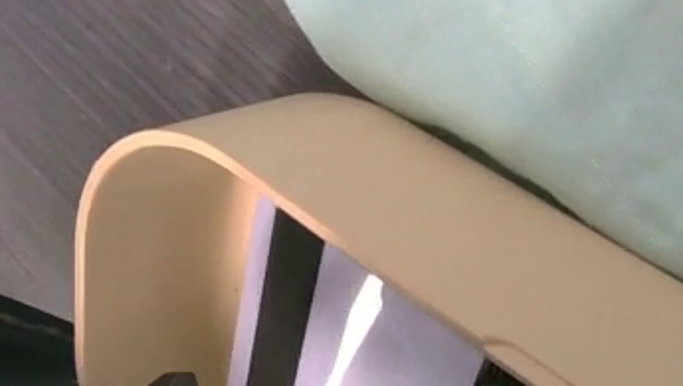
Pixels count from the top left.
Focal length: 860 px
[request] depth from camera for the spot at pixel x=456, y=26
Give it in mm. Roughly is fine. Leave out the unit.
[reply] 139
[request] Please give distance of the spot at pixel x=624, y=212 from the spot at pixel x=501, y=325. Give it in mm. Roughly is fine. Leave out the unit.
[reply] 33
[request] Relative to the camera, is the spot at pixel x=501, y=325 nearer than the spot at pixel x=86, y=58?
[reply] yes
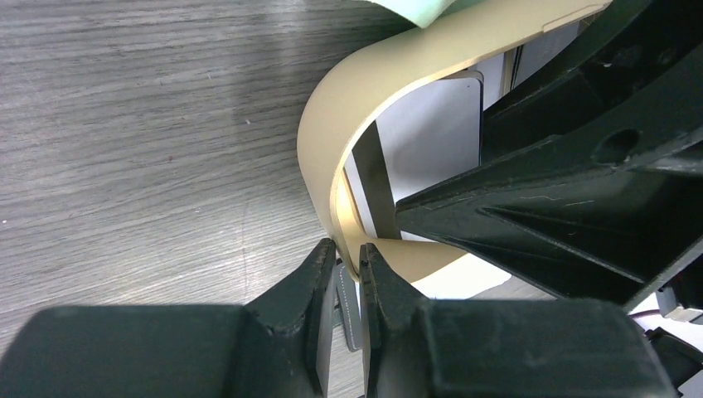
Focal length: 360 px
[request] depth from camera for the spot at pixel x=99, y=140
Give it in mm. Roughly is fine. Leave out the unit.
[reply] 113
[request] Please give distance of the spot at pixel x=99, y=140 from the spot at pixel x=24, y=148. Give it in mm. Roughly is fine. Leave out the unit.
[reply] 19
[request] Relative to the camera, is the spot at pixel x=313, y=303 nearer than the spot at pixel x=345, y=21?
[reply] yes
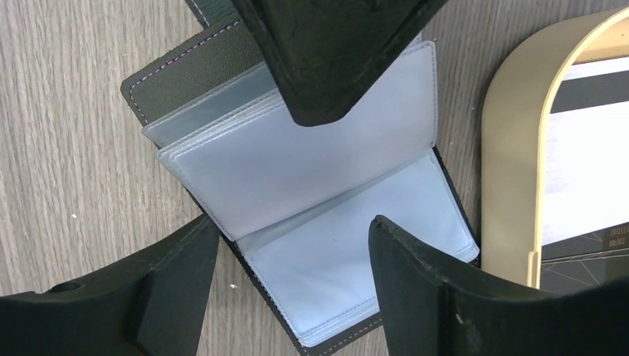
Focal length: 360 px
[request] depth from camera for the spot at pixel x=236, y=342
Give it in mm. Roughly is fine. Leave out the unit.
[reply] 180
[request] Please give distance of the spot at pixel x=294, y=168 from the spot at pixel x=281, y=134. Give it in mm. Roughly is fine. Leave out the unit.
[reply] 16
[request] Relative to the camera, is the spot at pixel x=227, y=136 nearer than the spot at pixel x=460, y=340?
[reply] no
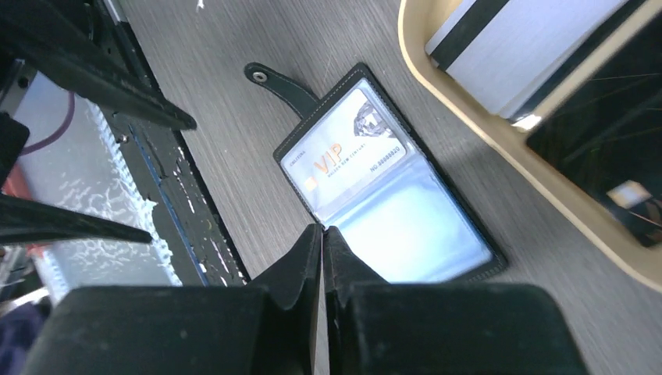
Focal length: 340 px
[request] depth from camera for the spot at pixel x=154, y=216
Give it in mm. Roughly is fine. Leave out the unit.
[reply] 392
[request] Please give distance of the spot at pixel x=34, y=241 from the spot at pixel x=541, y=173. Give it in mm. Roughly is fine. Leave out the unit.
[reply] 244
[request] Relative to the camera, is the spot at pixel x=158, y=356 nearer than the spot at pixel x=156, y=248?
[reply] yes
